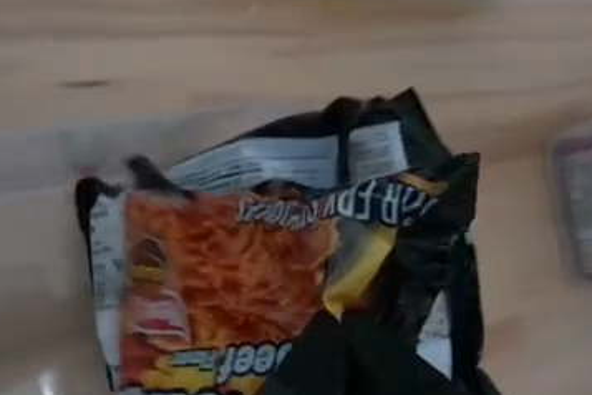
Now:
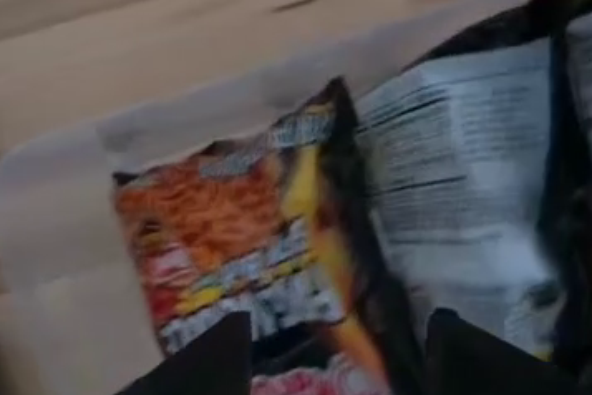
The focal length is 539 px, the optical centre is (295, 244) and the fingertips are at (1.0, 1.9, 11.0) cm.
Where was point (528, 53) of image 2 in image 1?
[322, 145]
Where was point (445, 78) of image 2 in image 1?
[259, 154]
